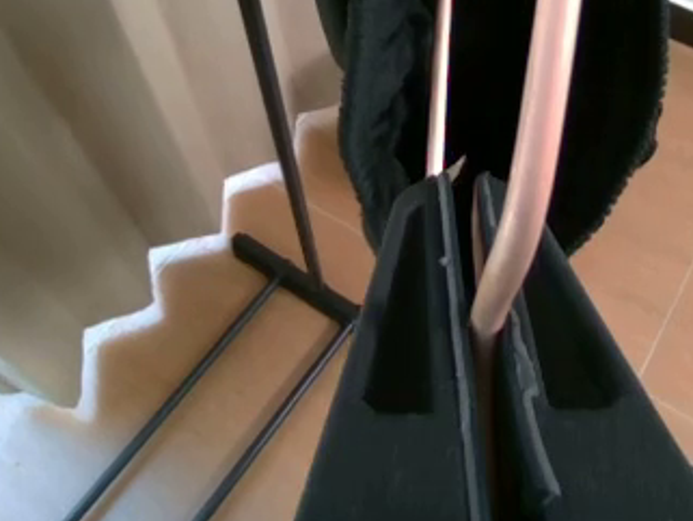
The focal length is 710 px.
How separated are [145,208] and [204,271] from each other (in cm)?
23.5

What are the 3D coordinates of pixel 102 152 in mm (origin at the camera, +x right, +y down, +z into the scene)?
(-334, -150, 1001)

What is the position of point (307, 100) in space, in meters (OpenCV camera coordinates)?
(-0.073, -0.311, 1.370)

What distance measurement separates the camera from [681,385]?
3.819ft

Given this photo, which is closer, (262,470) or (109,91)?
(109,91)

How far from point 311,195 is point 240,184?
0.484ft

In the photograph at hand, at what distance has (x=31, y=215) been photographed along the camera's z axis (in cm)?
96.7

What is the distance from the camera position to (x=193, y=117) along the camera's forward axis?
1.08 m

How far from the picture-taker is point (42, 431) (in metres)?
1.24

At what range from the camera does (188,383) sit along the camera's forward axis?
1240 millimetres

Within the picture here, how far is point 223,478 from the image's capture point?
1.16 metres

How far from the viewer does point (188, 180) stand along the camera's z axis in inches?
46.21

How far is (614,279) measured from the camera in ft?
4.17

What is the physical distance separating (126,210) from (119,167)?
9.8cm

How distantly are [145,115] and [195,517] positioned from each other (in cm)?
62.2

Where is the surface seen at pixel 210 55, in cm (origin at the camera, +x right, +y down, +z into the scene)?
(-19.1, -29.3, 101.1)

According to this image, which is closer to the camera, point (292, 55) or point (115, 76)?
point (115, 76)

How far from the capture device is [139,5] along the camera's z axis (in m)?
0.88

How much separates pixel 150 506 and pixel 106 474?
8.9 cm

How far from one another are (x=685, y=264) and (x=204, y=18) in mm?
949
